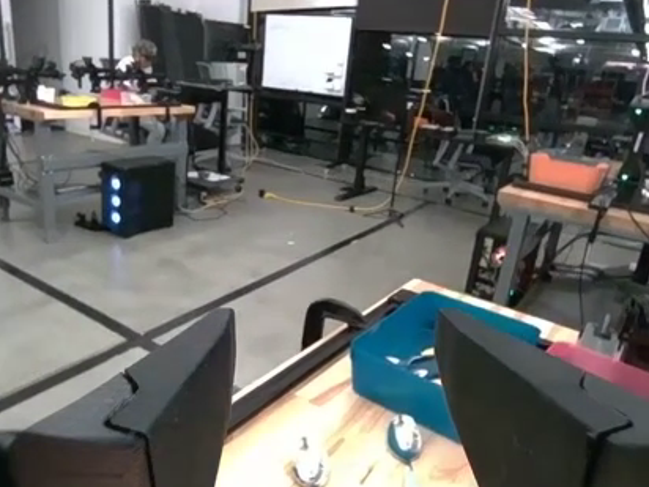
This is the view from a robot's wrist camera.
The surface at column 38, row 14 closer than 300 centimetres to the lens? no
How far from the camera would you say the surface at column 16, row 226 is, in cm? 338.2 centimetres
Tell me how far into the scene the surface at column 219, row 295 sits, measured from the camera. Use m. 2.742 metres
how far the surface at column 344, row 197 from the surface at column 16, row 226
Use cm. 274.0 centimetres
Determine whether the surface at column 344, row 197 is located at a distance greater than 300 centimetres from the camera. yes
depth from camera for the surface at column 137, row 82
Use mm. 3773 millimetres
